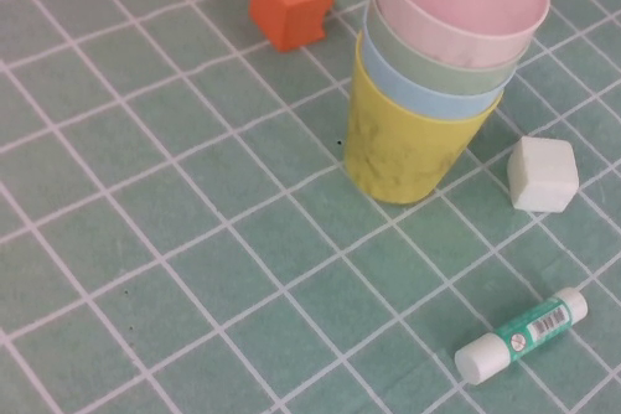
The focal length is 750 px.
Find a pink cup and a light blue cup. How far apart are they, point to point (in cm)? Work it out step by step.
Pink cup: at (461, 25), depth ≈ 30.7 cm
Light blue cup: at (425, 102), depth ≈ 34.6 cm
Difference in the image plane ≈ 2.5 cm
Depth difference = 34.6 - 30.7 = 3.9 cm
Total distance = √(difference in the image plane² + depth difference²) = √(2.5² + 3.9²) = 4.6 cm
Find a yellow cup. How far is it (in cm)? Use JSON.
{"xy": [400, 153], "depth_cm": 38.1}
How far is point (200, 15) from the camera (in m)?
0.47
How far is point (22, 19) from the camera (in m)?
0.43
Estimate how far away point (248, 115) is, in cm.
44.2
